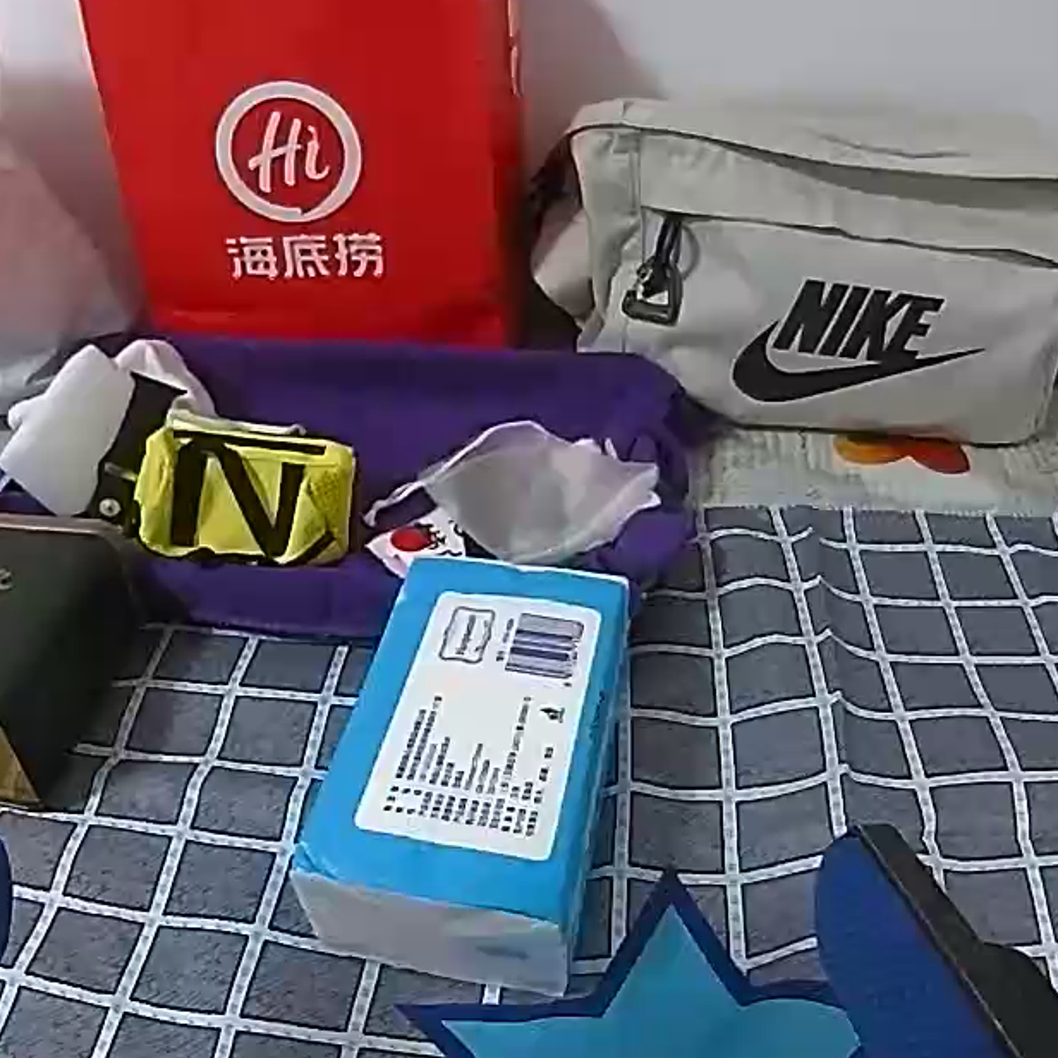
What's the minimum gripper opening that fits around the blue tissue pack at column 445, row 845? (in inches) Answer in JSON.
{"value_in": 3.5}
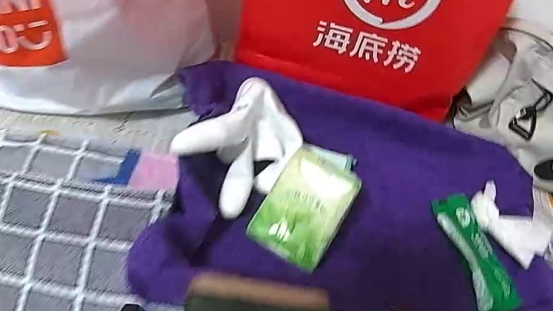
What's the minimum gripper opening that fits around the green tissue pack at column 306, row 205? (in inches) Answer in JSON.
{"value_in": 2.1}
